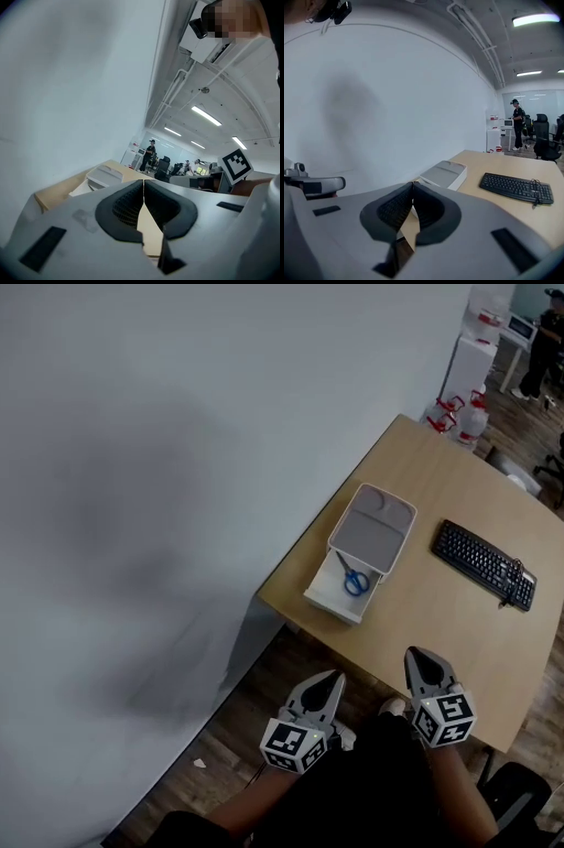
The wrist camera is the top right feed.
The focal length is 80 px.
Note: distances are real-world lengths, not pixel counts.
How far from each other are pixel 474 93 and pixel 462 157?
1162 mm

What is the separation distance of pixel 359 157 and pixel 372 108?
0.928ft

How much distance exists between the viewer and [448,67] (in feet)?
2.610

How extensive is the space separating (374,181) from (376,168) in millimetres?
83

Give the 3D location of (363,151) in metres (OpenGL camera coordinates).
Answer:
(-0.330, -0.061, -0.377)

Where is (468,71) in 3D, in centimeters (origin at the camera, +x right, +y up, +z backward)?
(79.8, 116.8, -112.6)

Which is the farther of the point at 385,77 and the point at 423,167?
the point at 423,167

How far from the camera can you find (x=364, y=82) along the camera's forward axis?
0.348 m

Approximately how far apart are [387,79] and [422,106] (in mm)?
309

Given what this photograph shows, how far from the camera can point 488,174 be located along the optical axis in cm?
43.2

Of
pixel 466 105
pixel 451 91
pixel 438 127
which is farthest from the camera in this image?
pixel 466 105

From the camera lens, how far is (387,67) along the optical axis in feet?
1.364

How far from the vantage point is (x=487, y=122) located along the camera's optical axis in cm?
156.2

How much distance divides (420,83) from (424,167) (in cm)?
65.9

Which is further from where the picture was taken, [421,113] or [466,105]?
[466,105]

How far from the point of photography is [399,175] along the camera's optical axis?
0.509 meters

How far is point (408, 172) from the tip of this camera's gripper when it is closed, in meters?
0.487

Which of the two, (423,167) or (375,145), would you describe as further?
(423,167)

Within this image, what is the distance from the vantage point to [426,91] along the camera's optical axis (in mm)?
615

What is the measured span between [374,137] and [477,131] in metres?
1.435

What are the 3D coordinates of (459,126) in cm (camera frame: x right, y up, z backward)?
(41.0, 15.2, -91.2)

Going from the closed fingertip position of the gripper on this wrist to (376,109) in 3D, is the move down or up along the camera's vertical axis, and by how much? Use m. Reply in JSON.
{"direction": "up", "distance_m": 0.232}

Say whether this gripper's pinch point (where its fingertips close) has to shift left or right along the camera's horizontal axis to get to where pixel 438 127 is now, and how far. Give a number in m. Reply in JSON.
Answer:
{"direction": "right", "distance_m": 0.144}

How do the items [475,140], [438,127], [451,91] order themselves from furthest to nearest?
1. [475,140]
2. [451,91]
3. [438,127]

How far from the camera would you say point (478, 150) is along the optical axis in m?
1.348

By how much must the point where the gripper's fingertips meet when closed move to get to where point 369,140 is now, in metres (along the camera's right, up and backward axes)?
(-0.282, 0.051, -0.292)

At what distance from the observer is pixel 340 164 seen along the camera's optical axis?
0.984 ft
